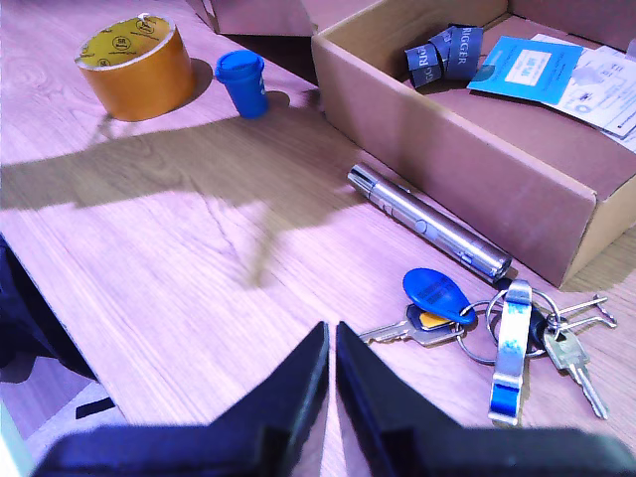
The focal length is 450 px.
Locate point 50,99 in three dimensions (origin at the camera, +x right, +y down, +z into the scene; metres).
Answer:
(-0.264, -0.134, 0.439)

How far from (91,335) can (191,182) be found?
125mm

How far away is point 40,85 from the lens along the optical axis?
45.9cm

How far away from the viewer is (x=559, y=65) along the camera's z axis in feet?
1.103

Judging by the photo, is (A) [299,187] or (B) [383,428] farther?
(A) [299,187]

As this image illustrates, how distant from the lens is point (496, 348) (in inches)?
8.65

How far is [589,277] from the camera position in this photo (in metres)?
0.234

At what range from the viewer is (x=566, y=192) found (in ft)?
0.619

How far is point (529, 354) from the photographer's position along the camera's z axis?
21.2 cm

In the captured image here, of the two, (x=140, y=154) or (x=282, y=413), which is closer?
(x=282, y=413)

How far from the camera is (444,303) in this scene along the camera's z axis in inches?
8.96

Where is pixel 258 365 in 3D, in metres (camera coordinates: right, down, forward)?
(-0.034, 0.066, 0.234)

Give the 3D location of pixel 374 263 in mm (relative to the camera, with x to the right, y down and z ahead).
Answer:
(29, 15, 261)

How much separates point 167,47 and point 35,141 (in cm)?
14.9

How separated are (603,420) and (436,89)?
24.8 centimetres

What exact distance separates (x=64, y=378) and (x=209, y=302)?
114.3cm

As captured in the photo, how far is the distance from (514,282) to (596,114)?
159 millimetres

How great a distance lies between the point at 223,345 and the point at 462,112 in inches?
9.01

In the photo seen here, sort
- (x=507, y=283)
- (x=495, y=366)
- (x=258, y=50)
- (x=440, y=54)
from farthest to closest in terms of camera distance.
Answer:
1. (x=258, y=50)
2. (x=440, y=54)
3. (x=507, y=283)
4. (x=495, y=366)

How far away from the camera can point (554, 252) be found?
218 millimetres

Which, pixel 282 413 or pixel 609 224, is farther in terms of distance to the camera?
pixel 609 224

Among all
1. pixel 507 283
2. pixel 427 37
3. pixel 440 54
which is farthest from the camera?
pixel 427 37

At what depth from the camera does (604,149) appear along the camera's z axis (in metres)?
0.283
